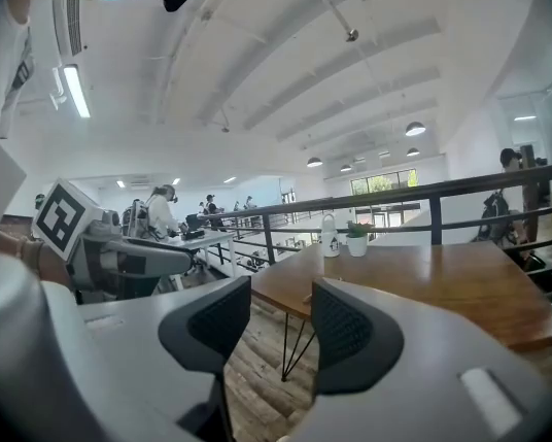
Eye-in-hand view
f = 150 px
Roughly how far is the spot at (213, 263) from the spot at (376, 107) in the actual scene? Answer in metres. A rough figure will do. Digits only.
5.6
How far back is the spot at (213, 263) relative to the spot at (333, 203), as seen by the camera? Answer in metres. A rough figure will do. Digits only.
1.8
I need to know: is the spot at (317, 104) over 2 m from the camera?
yes
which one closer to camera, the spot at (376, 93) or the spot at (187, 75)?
spot at (187, 75)
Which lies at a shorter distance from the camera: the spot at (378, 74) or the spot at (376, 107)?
spot at (378, 74)
